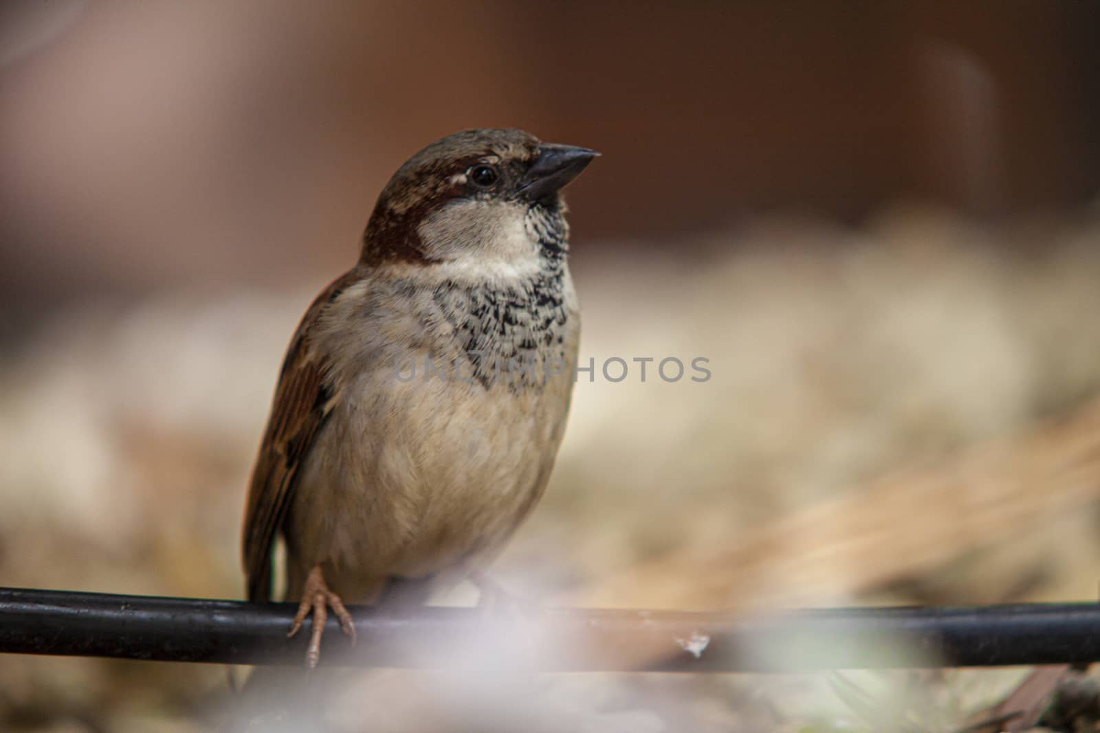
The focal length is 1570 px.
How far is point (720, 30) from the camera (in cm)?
32.1
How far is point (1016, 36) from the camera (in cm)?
32.0
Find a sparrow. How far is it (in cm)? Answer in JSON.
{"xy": [423, 384], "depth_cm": 22.7}
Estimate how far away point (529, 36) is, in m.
0.306
